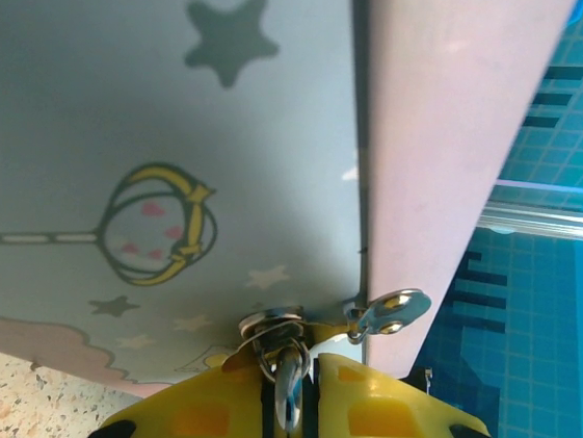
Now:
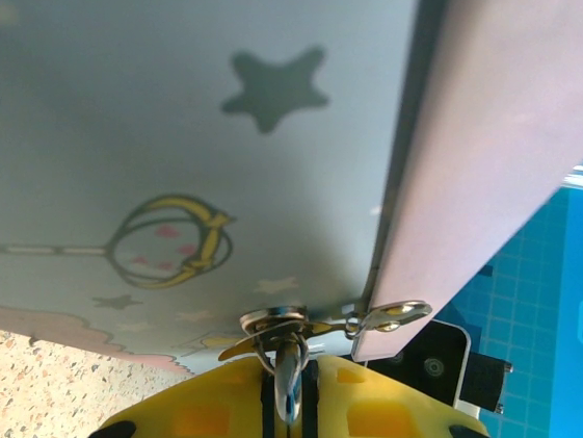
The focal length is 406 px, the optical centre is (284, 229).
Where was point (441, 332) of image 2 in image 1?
hidden
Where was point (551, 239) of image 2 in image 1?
[562, 293]
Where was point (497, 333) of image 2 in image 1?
[516, 393]
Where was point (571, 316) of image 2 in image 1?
out of view
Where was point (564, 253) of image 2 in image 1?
[577, 306]
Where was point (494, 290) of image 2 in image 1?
[508, 348]
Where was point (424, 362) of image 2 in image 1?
out of view
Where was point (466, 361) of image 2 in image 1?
out of view
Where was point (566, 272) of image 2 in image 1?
[582, 326]
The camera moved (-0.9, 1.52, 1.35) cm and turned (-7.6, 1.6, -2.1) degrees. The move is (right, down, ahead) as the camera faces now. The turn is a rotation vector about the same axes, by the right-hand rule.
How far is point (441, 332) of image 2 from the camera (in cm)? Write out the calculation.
Same point in image 1: hidden, so can't triangulate
Estimated depth ≈ 18.7 cm
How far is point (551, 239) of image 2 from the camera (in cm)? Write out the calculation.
Same point in image 1: (562, 293)
Lens distortion: small
With the camera's turn undone = (562, 293) rotated by (7.6, -1.6, 2.1) degrees = (541, 248)
Shift in x = 541 − 551 = -10 px
Pixels from centre = 541 − 284 = 257 px
Depth = (focal length × move right − pixels from centre × move ahead) / shift = (406 × (-0.9) − 257 × 1.35) / (-10) = (-365.4 − 346.95) / (-10) = -712.35 / (-10) = 71.2 cm
